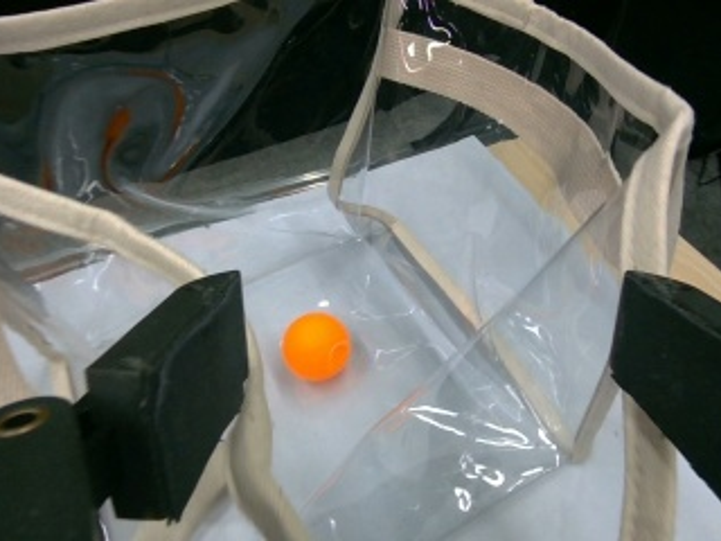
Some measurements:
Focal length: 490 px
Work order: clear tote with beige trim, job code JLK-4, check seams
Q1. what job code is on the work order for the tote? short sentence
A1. The job code for the tote is JLK-4.

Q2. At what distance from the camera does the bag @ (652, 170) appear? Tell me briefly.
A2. Roughly 114 millimetres.

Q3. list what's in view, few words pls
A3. Orange ball, clear bag with beige trim, black gripper fingers, white sheet

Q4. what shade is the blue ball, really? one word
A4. Orange

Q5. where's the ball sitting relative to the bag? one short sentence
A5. The ball is inside the clear bag.

